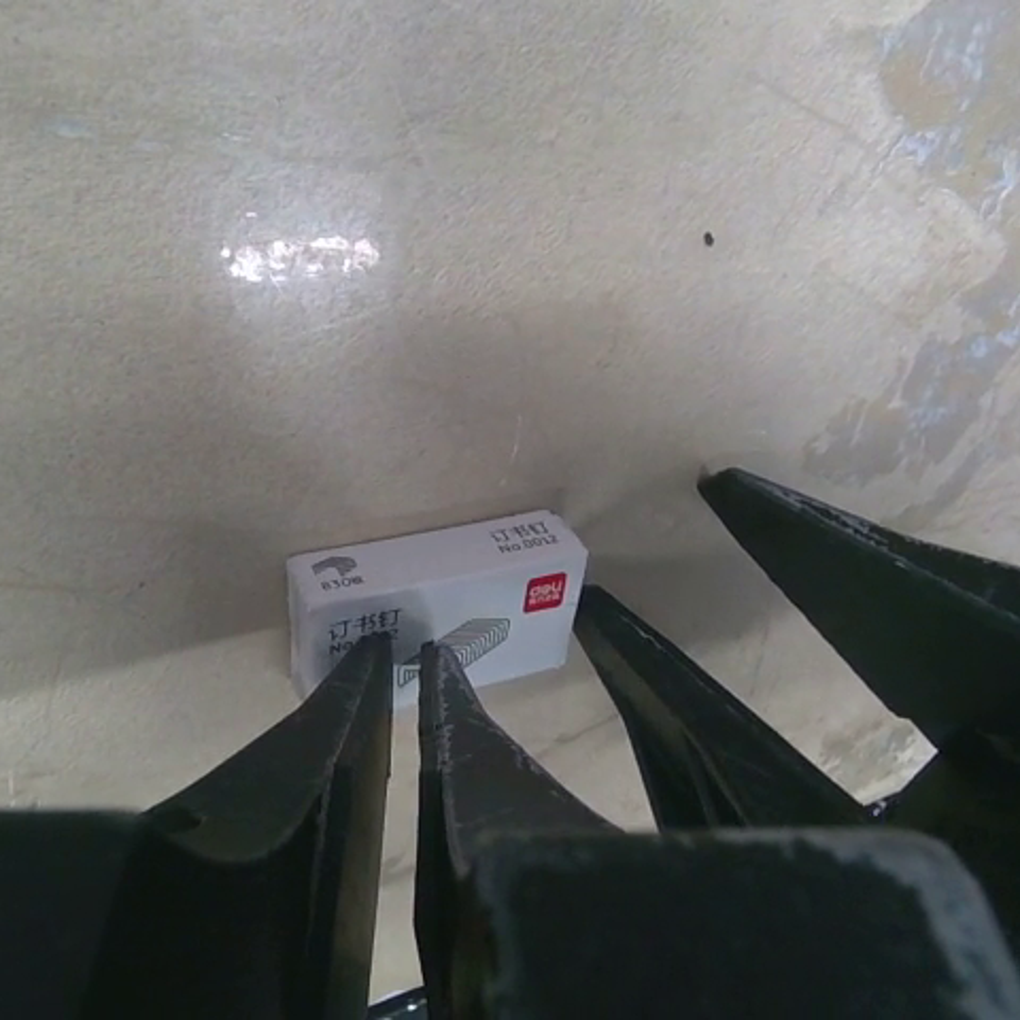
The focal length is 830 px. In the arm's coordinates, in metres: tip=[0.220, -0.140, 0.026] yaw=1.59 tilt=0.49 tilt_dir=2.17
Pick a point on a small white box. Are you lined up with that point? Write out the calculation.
Small white box: at (487, 589)
Where the gripper would land: (371, 595)
Gap right in the image ≈ 0.016 m
Gap up in the image ≈ 0.008 m
Image right, in the arm's axes = (cos(yaw), sin(yaw)) = (cos(1.59), sin(1.59)) = (-0.019, 1.000)
Image up, in the arm's axes = (-sin(yaw), cos(yaw)) = (-1.000, -0.019)
Move = gap right × image right + gap up × image up = 0.016 × (-0.019, 1.000) + 0.008 × (-1.000, -0.019) = (-0.008, 0.016) m
Target = tip + move = (0.220, -0.140) + (-0.008, 0.016) = (0.212, -0.124) m
Length of the move = √((-0.008)² + 0.016²) = 0.018 m
Lined up (within 0.02 m)? 0.018 < 0.02, so yes
